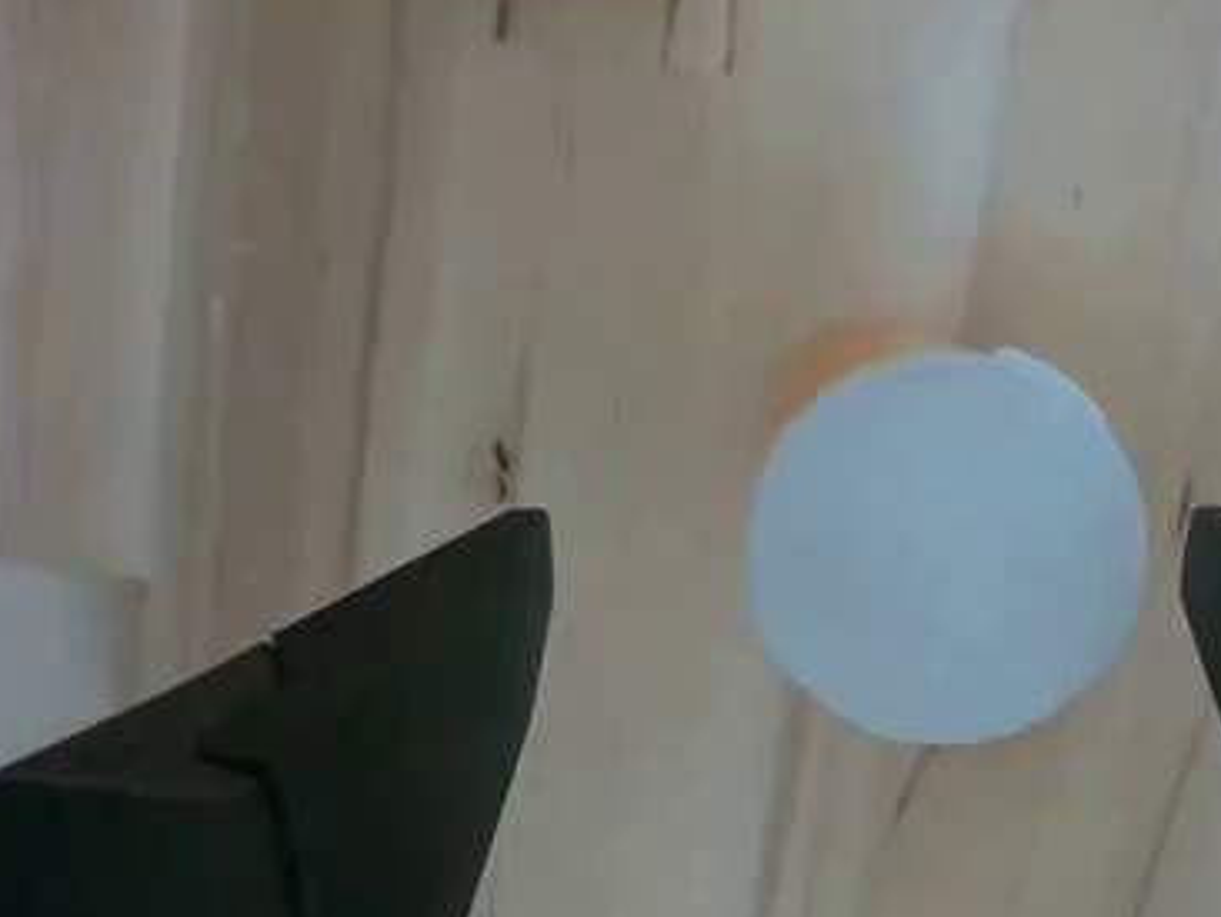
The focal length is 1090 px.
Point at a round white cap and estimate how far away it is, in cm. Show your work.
Pixel: (945, 518)
Endpoints: (748, 546), (1145, 546)
Size in the image = 1145 − 748 = 397 px
Physical size ≈ 4.4 cm
Depth = focal length × physical size / size in the image = 1090 × 4.4 / 397 = 12.1 cm
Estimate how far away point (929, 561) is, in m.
0.119
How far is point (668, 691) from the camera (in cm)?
19.0
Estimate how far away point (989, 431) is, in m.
0.117
